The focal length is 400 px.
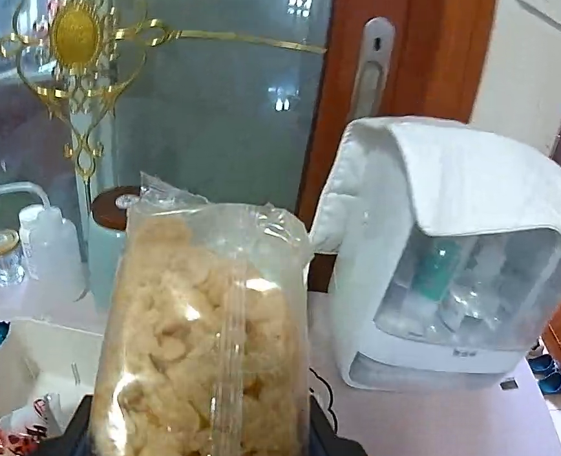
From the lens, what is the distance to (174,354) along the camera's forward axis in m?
0.097

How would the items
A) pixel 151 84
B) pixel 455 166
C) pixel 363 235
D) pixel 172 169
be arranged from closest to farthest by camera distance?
1. pixel 455 166
2. pixel 363 235
3. pixel 151 84
4. pixel 172 169

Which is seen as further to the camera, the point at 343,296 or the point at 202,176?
the point at 202,176

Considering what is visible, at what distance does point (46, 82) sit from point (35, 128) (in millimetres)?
70

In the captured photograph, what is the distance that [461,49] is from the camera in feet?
1.304

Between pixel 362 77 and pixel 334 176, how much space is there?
0.129m

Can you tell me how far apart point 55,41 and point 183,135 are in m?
0.204

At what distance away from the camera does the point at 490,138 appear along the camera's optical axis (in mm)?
320

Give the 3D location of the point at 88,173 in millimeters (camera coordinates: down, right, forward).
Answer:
(-81, -252, 486)

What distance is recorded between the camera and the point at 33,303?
1.449 feet

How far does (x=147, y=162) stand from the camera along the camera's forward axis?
496mm

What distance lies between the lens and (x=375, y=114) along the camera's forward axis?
0.465 metres

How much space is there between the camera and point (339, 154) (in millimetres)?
421

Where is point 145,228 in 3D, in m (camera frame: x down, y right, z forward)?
(-0.001, -0.043, 0.121)

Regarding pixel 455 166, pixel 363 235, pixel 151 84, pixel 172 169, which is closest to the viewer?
pixel 455 166

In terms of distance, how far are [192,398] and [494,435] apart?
0.489 m

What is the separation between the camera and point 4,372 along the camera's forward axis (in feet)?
0.971

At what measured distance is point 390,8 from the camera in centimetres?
39.2

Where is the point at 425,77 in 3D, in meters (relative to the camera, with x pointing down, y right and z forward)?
(-0.180, 0.176, 0.422)

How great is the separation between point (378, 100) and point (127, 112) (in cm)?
30.6

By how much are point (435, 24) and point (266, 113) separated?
238mm

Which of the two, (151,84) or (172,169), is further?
(172,169)

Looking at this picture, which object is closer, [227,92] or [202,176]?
[227,92]
